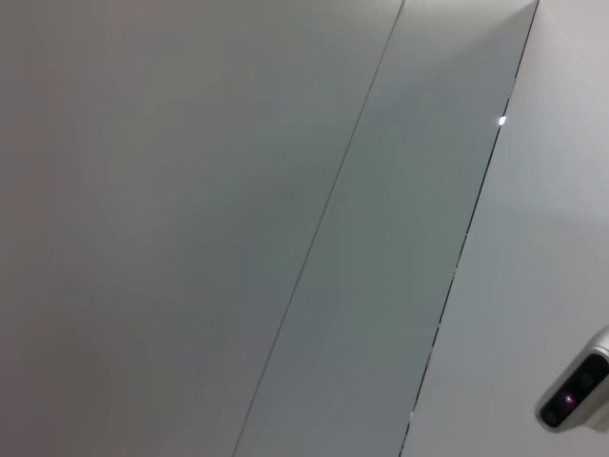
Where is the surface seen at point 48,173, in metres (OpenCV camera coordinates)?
(-0.176, -0.040, 0.411)

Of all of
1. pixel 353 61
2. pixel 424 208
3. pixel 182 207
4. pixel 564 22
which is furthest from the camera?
pixel 564 22

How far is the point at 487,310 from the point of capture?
0.911 metres

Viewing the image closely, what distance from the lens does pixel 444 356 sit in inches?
36.10

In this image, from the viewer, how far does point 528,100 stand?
3.283 feet

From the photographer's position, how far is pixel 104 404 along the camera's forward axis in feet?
1.517

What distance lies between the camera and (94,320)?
0.448m

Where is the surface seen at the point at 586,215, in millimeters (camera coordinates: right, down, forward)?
(439, -24, 891)

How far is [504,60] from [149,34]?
716mm

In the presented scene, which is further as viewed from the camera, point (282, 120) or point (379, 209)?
point (379, 209)

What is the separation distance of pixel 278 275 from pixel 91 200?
0.224m

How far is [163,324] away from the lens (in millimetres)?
496

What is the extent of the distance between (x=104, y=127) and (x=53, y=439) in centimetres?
23.6

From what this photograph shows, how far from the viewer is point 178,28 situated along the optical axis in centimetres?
47.7

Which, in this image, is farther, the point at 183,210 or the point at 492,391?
the point at 492,391

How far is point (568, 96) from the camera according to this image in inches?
38.21

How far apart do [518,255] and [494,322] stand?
0.369 feet

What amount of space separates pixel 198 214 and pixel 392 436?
520 millimetres

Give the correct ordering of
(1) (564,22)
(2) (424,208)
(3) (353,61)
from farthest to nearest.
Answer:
(1) (564,22)
(2) (424,208)
(3) (353,61)

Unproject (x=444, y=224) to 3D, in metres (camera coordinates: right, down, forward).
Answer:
(0.226, -0.011, 0.897)

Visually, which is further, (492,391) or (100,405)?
(492,391)

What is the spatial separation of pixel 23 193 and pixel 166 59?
157 mm

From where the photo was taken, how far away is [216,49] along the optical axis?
50.8 cm
